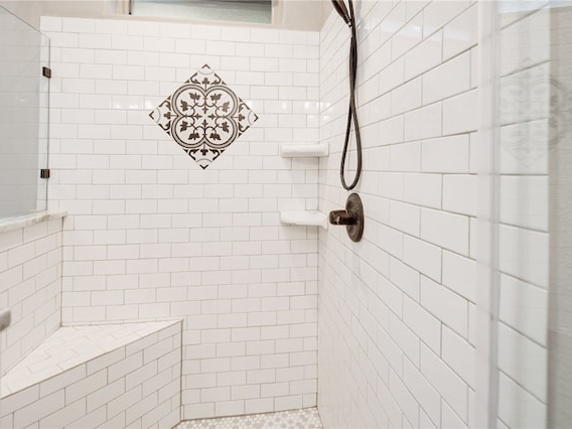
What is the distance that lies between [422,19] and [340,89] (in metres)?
0.70

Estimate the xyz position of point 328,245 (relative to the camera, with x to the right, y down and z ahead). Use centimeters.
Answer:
(23, 17, 166)

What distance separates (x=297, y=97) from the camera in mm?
1847

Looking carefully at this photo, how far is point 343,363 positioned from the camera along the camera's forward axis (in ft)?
4.54

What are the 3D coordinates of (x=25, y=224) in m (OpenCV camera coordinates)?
(-1.19, 0.04, 1.39)

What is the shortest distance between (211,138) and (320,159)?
65 centimetres

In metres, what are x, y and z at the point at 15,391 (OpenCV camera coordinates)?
(-1.06, 0.69, 1.20)

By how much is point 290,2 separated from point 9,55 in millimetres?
1459

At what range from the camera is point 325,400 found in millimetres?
1694

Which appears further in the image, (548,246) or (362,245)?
(362,245)

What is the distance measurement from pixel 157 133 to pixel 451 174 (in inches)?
62.1

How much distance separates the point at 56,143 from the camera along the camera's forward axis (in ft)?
5.48

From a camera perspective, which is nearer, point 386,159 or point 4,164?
point 386,159

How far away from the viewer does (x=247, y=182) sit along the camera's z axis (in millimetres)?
1818

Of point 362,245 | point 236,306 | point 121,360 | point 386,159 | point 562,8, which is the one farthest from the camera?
point 236,306

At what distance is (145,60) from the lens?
171 cm

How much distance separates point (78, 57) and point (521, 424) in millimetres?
2263

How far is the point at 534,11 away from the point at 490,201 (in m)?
0.29

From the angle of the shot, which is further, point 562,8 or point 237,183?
point 237,183

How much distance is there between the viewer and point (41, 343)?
1.53 metres

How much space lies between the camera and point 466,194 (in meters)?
0.61

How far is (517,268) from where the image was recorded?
49 centimetres

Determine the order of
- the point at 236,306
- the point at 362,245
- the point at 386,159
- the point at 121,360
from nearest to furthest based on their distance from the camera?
the point at 386,159, the point at 362,245, the point at 121,360, the point at 236,306
